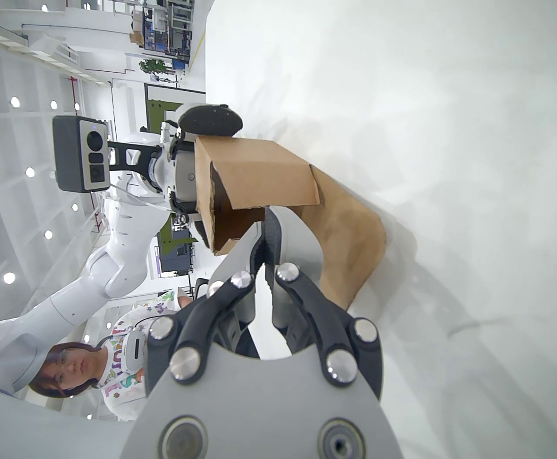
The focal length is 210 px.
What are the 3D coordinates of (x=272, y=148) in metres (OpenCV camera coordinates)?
(-0.002, -0.064, 0.191)

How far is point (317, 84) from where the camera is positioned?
0.15 meters

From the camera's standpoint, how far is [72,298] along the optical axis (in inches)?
16.02

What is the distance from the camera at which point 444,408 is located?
0.275 ft

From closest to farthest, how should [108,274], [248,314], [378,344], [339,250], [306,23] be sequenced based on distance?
[378,344] < [248,314] < [339,250] < [306,23] < [108,274]

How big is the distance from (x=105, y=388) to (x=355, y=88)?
1110 mm

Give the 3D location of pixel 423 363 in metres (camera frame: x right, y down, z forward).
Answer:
(0.074, 0.074, 0.094)

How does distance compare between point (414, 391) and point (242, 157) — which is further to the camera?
point (242, 157)

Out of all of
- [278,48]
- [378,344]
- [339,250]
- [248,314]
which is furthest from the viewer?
[278,48]

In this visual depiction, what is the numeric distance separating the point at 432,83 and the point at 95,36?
5.10 m

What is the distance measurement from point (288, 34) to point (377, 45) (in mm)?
114

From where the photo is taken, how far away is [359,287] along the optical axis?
0.12 m

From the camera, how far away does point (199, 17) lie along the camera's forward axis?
241.5 cm

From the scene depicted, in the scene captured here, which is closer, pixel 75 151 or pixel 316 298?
pixel 316 298

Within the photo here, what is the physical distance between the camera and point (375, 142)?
0.371ft

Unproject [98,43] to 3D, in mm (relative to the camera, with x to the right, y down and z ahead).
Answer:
(-2914, -2861, 3079)

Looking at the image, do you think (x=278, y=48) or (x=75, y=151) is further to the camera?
(x=278, y=48)

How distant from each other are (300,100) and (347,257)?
0.447 ft

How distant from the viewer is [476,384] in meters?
0.07

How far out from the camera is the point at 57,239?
4125 millimetres

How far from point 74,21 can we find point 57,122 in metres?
5.01

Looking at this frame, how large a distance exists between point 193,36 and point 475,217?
4047 millimetres

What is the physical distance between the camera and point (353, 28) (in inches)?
4.62
